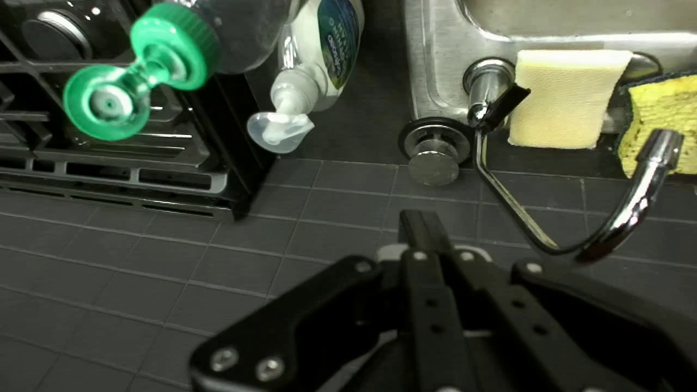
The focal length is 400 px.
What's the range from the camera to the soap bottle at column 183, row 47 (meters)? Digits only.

0.141

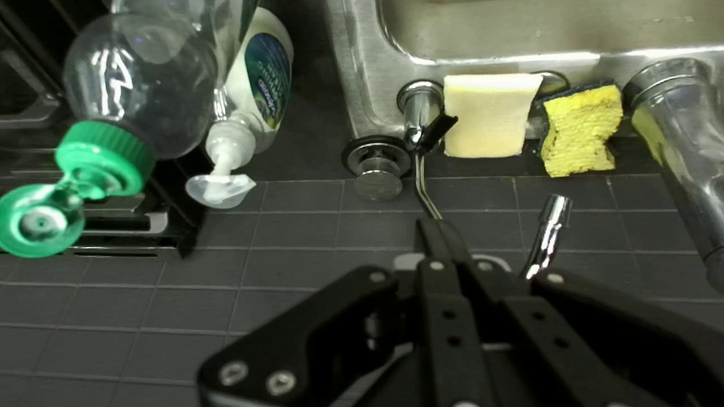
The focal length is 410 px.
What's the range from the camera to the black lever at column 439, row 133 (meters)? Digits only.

0.331

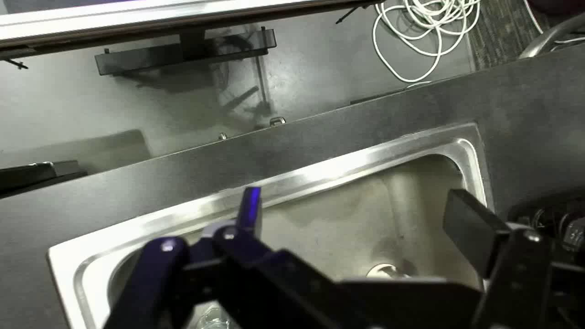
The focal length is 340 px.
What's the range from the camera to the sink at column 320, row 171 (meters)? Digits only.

0.413

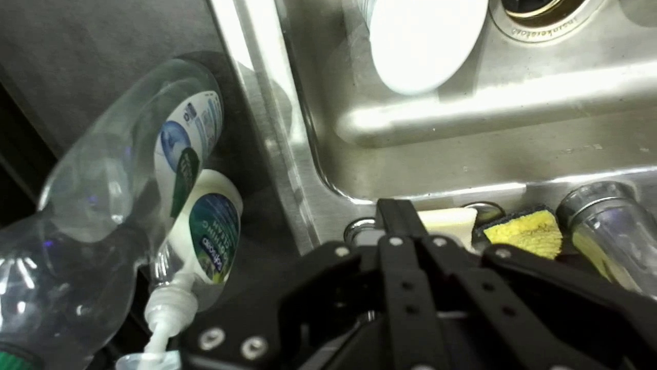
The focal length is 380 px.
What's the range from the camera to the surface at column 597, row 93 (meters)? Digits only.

0.393

